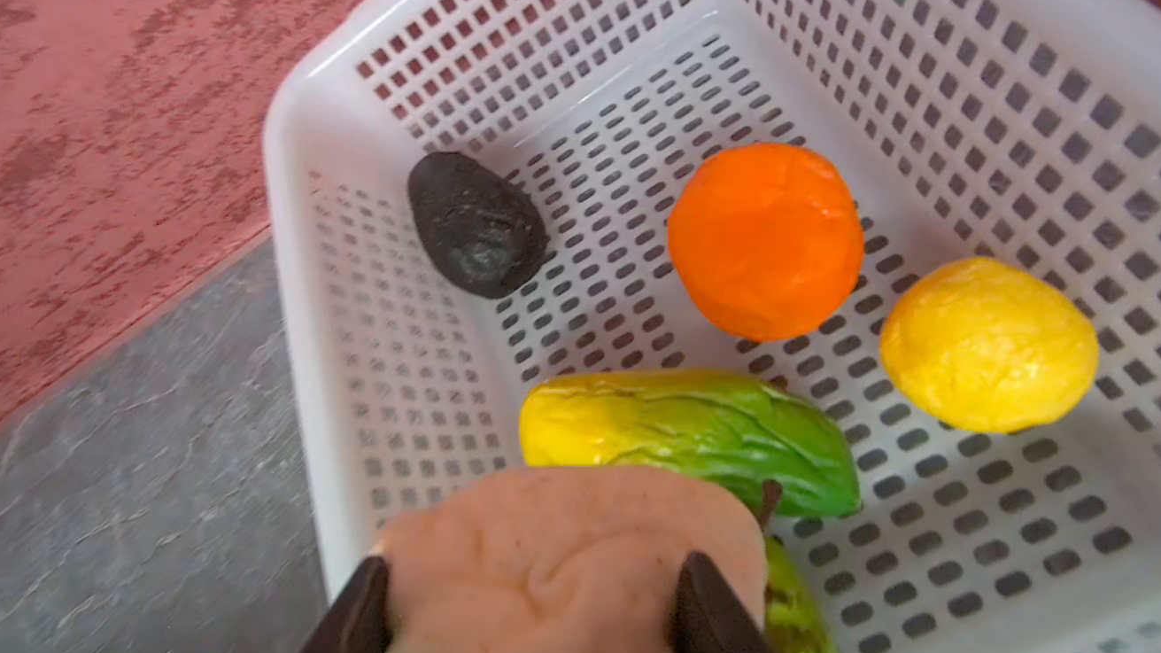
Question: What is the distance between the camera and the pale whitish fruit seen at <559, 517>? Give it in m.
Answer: 0.090 metres

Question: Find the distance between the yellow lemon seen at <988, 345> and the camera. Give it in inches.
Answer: 7.0 inches

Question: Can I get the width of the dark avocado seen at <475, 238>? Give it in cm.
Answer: 5.1 centimetres

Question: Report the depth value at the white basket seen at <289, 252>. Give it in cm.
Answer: 24.9 centimetres

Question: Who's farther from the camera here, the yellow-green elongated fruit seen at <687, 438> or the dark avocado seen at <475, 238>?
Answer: The dark avocado

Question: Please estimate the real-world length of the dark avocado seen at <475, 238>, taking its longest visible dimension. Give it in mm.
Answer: 79 millimetres

